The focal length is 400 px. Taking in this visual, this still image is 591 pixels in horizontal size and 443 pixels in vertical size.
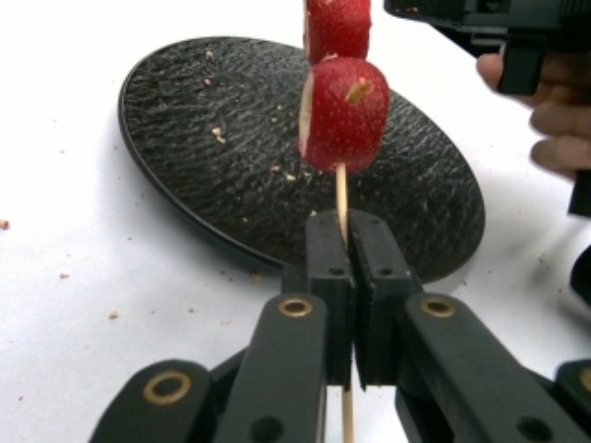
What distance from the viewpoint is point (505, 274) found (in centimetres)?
23.1

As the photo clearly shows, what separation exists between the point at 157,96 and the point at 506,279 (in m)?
0.22

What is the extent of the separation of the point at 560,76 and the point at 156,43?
0.25m

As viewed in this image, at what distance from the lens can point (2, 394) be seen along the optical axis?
4.50 inches

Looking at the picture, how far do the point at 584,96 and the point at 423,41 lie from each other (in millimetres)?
346

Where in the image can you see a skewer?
(340,189)

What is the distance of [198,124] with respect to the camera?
211mm

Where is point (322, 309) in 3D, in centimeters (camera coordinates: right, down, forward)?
(0.5, 1.6, 7.1)

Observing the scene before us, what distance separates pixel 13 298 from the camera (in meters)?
0.13

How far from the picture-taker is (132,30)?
0.28 metres

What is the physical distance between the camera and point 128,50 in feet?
0.86

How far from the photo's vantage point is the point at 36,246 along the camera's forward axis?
14.8 cm

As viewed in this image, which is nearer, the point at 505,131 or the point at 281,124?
the point at 281,124

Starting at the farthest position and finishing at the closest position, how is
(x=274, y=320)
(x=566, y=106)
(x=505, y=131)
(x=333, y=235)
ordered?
(x=505, y=131) > (x=566, y=106) > (x=333, y=235) > (x=274, y=320)

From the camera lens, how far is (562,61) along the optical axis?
0.20 m

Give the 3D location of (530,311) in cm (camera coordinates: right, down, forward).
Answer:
(12.8, 4.9, 21.5)

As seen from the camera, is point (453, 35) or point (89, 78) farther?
point (453, 35)

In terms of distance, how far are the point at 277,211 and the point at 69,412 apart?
0.356ft
